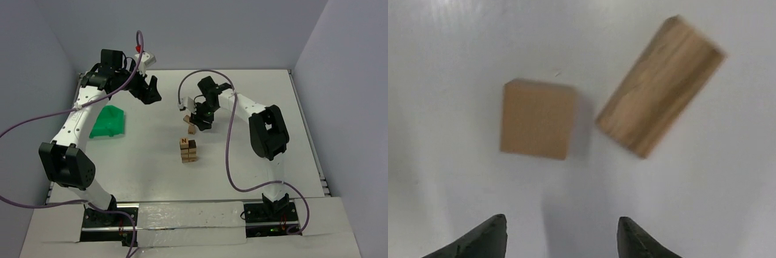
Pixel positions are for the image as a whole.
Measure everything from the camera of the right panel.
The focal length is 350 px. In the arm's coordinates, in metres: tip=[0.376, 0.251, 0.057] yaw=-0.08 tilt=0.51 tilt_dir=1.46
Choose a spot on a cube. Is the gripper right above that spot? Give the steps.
Cube: at (538, 119)
Going straight down, the gripper lands at: (563, 185)
Offset right in the picture ~ -0.008 m
Offset up in the picture ~ 0.042 m
Picture right, in the arm's axes = (cos(yaw), sin(yaw)) = (cos(-0.08), sin(-0.08)) = (0.997, -0.080)
Picture up, in the arm's axes = (-sin(yaw), cos(yaw)) = (0.080, 0.997)
Move = offset right * picture right + offset up * picture up = -0.008 * (0.997, -0.080) + 0.042 * (0.080, 0.997) = (-0.005, 0.043) m
Target = tip + move = (0.376, 0.251) + (-0.005, 0.043) = (0.371, 0.294) m
Length of the move = sqrt((-0.005)**2 + 0.043**2) = 0.043 m
Lined up (within 0.02 m)? 0.043 >= 0.02, so no
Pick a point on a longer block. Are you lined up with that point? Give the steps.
Longer block: at (660, 88)
Going straight down, the gripper lands at: (563, 185)
Offset right in the picture ~ 0.046 m
Offset up in the picture ~ 0.054 m
Picture right, in the arm's axes = (cos(yaw), sin(yaw)) = (cos(-0.08), sin(-0.08)) = (0.997, -0.080)
Picture up, in the arm's axes = (-sin(yaw), cos(yaw)) = (0.080, 0.997)
Move = offset right * picture right + offset up * picture up = 0.046 * (0.997, -0.080) + 0.054 * (0.080, 0.997) = (0.050, 0.050) m
Target = tip + move = (0.376, 0.251) + (0.050, 0.050) = (0.426, 0.301) m
Length of the move = sqrt(0.050**2 + 0.050**2) = 0.071 m
Lined up (within 0.02 m)? 0.071 >= 0.02, so no
